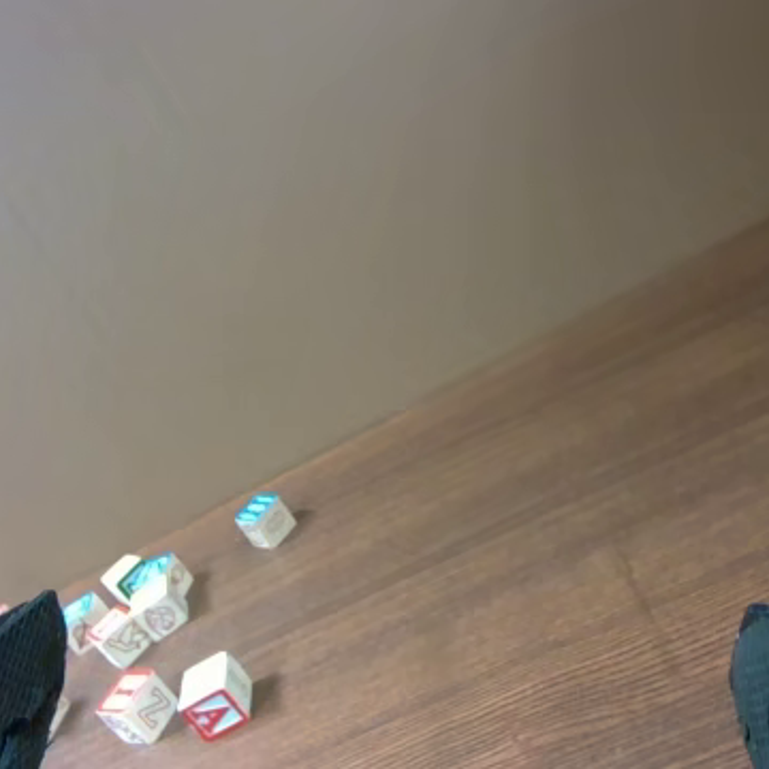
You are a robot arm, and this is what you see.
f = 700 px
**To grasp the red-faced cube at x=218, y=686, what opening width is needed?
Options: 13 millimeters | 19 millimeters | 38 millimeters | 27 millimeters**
38 millimeters

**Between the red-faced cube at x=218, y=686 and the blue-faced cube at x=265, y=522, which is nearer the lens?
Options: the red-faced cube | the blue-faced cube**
the red-faced cube

